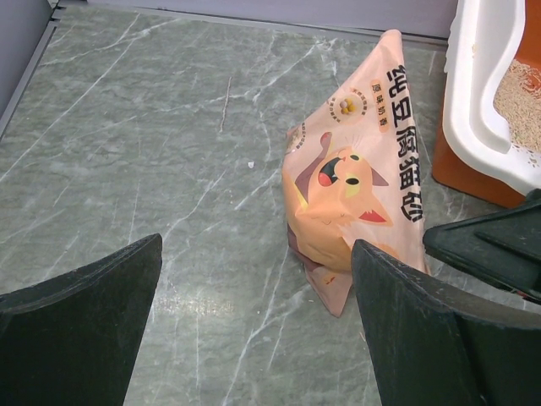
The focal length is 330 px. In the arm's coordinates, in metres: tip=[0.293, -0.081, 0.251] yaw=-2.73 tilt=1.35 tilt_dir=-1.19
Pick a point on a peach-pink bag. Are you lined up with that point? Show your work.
Peach-pink bag: pixel (352, 179)
Spot straight below the gripper: (236, 318)
Offset right in the picture ~ 0.105 m
Offset up in the picture ~ 0.122 m
Picture right, in the arm's axes = (cos(yaw), sin(yaw)) = (cos(-2.73), sin(-2.73)) = (-0.916, -0.400)
Picture up, in the arm's axes = (-sin(yaw), cos(yaw)) = (0.400, -0.916)
Move = offset right * picture right + offset up * picture up = 0.105 * (-0.916, -0.400) + 0.122 * (0.400, -0.916) = (-0.047, -0.154) m
New position = tip + move = (0.293, -0.081) + (-0.047, -0.154) = (0.246, -0.235) m
Length of the move = sqrt((-0.047)**2 + (-0.154)**2) = 0.161 m
Lined up (within 0.02 m)? 0.161 >= 0.02, so no
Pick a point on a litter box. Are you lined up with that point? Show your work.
Litter box: pixel (478, 161)
Spot straight below the gripper: (236, 318)
Offset right in the picture ~ 0.242 m
Offset up in the picture ~ 0.149 m
Picture right, in the arm's axes = (cos(yaw), sin(yaw)) = (cos(-2.73), sin(-2.73)) = (-0.916, -0.400)
Picture up, in the arm's axes = (-sin(yaw), cos(yaw)) = (0.400, -0.916)
Move = offset right * picture right + offset up * picture up = 0.242 * (-0.916, -0.400) + 0.149 * (0.400, -0.916) = (-0.162, -0.233) m
New position = tip + move = (0.293, -0.081) + (-0.162, -0.233) = (0.131, -0.314) m
Length of the move = sqrt((-0.162)**2 + (-0.233)**2) = 0.284 m
Lined up (within 0.02 m)? 0.284 >= 0.02, so no
